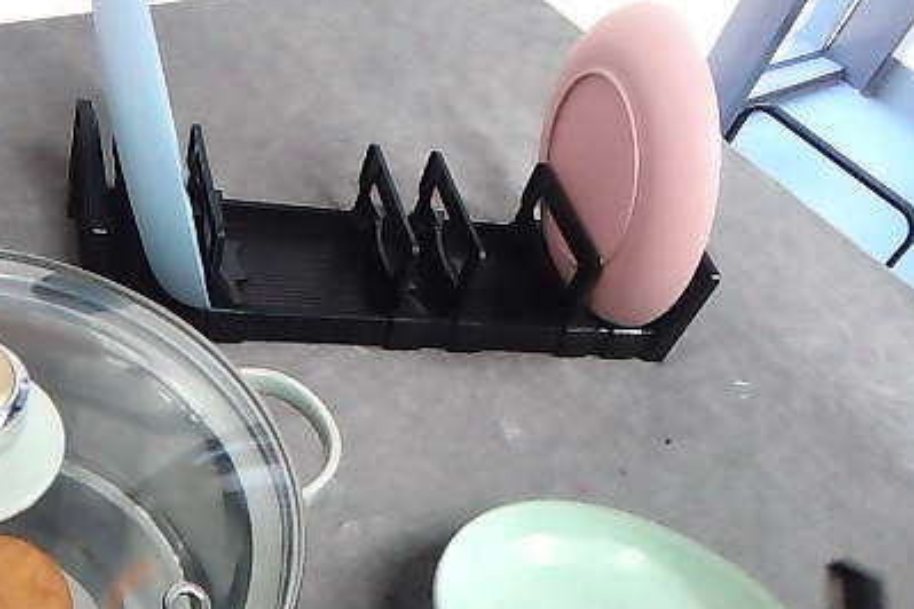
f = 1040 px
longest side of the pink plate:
0.175m
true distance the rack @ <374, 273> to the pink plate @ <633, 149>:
0.184m
